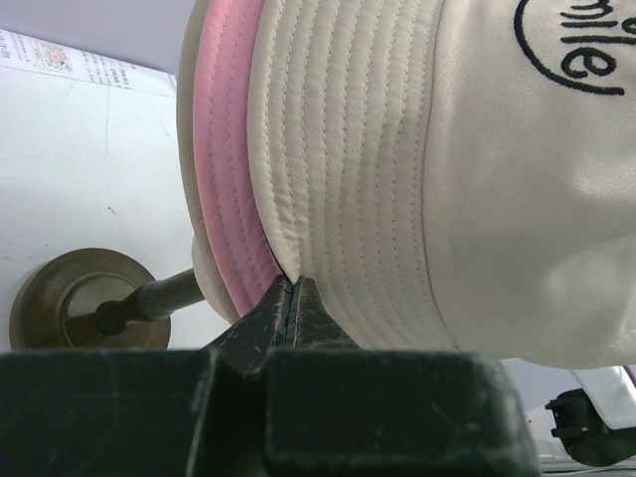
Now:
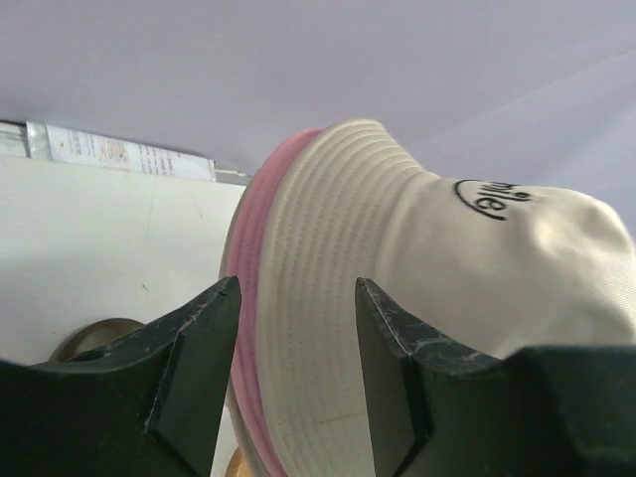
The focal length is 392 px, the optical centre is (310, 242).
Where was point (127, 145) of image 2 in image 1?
[68, 51]
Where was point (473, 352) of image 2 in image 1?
on the gripper
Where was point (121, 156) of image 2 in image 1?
[62, 63]
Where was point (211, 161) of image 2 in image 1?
[172, 76]
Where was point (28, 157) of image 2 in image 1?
out of view
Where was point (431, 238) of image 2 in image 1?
moved
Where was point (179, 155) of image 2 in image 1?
[133, 67]
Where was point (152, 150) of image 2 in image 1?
[100, 59]
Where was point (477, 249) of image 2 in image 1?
moved
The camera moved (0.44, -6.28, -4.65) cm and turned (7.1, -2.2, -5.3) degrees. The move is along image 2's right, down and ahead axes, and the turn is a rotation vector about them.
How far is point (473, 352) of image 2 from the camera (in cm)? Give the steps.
Same point in image 1: it moves with the camera, so can't triangulate
Depth ≈ 7.8 cm
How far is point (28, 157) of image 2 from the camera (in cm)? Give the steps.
Same point in image 1: out of view, so can't triangulate
Depth ≈ 45.1 cm
